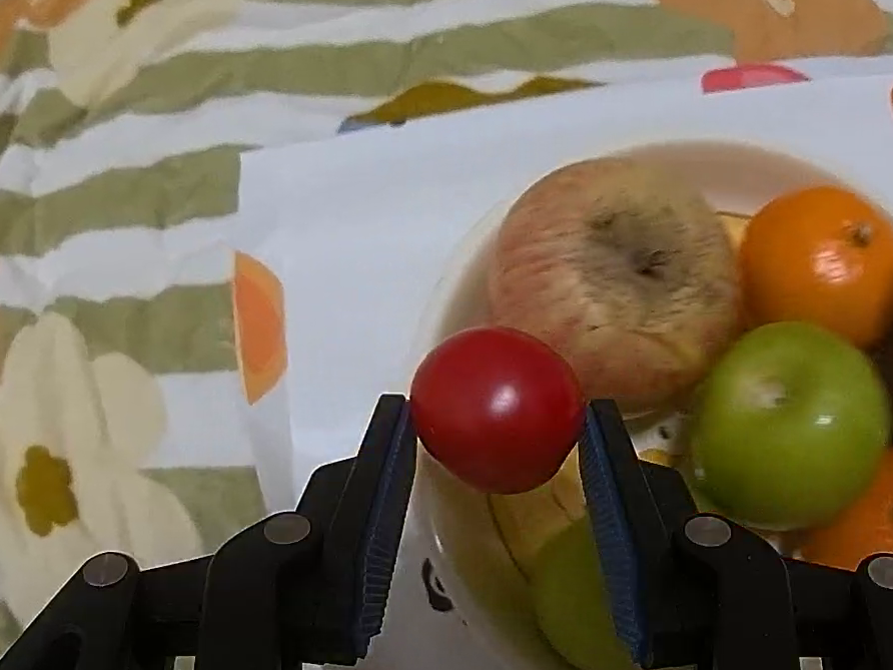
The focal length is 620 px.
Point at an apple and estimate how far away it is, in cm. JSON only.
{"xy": [614, 296], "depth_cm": 14.2}
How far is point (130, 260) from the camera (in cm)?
44.9
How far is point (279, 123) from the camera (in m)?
0.51
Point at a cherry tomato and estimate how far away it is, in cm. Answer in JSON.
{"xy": [499, 409], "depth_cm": 10.5}
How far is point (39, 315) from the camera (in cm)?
41.8
